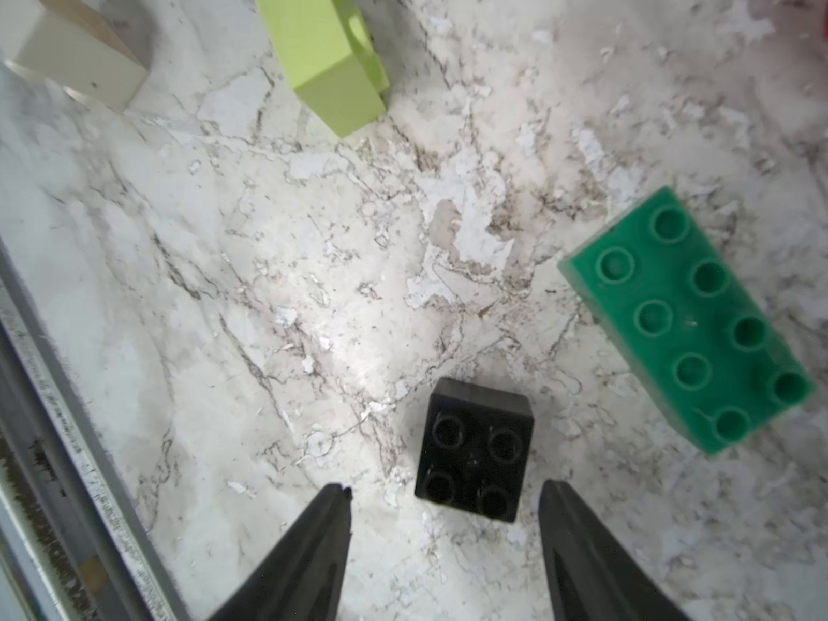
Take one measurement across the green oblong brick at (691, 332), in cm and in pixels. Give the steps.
True span ≈ 6.4 cm
Opposite edges: (612, 223), (759, 427)
Span in pixels = sqrt((759 - 612)^2 + (427 - 223)^2) = 251 px
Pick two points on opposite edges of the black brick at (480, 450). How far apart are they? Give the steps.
True span ≈ 3.0 cm
Opposite edges: (423, 439), (526, 459)
Span in pixels = sqrt((526 - 423)^2 + (459 - 439)^2) = 105 px
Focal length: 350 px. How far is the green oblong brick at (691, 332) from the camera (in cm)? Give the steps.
Distance = focal length * true span / span in pixels = 350 * 6.4 / 251 = 8.9 cm
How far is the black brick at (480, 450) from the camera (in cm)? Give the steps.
Distance = focal length * true span / span in pixels = 350 * 3.0 / 105 = 10.0 cm
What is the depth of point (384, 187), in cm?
12.3
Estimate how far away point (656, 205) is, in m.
0.093
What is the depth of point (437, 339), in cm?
12.3
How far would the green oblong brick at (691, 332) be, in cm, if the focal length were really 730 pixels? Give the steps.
Distance = focal length * true span / span in pixels = 730 * 6.4 / 251 = 18.6 cm
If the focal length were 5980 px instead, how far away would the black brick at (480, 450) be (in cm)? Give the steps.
Distance = focal length * true span / span in pixels = 5980 * 3.0 / 105 = 170.9 cm
